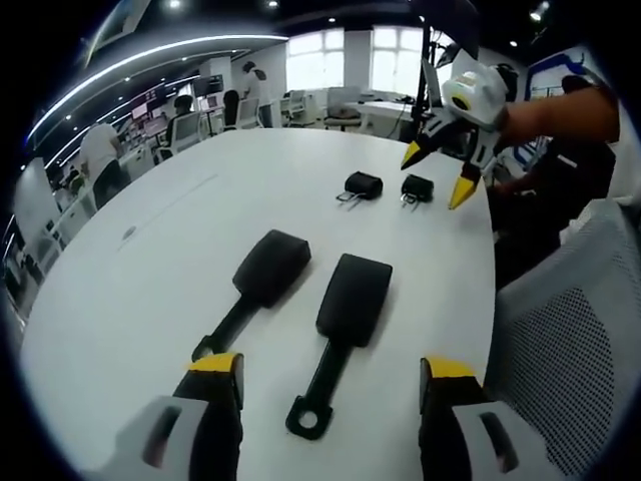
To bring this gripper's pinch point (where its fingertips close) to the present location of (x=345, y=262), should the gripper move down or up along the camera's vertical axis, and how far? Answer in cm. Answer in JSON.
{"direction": "up", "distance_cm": 5.2}

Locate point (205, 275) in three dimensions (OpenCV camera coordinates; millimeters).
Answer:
(-145, 24, 220)

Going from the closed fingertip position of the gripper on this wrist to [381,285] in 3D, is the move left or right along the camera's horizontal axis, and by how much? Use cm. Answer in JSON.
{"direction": "right", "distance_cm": 4.0}

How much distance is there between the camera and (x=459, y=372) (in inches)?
3.09

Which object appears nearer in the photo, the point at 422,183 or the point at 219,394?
the point at 219,394

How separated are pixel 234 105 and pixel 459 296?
2.596 metres

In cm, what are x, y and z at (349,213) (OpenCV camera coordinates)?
(2.9, -5.8, 29.5)

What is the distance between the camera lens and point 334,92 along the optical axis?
7.465 feet

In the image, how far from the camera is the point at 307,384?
0.472 ft

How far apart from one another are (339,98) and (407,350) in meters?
3.073

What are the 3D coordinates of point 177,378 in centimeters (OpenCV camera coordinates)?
(-13.9, 11.4, 13.4)

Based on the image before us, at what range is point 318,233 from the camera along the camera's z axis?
0.265 meters

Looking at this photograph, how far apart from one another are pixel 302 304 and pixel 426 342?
0.395 feet

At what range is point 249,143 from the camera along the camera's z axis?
0.595 meters

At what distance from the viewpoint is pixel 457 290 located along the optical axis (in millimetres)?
201

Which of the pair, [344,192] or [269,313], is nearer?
[269,313]

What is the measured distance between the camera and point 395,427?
116 mm

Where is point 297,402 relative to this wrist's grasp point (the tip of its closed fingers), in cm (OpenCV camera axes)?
(-2.6, 5.1, 1.4)

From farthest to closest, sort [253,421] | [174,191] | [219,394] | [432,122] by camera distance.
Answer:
1. [174,191]
2. [432,122]
3. [253,421]
4. [219,394]

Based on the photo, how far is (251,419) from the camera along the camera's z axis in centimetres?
12.0

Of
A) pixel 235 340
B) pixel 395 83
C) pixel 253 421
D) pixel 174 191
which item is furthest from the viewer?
pixel 395 83

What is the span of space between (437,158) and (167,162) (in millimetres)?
942

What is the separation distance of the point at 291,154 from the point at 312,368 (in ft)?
1.560

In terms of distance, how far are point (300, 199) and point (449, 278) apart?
9.41 inches

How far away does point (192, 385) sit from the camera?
0.065 m

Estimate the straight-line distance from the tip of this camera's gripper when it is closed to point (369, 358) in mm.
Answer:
59

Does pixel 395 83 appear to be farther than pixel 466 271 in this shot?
Yes
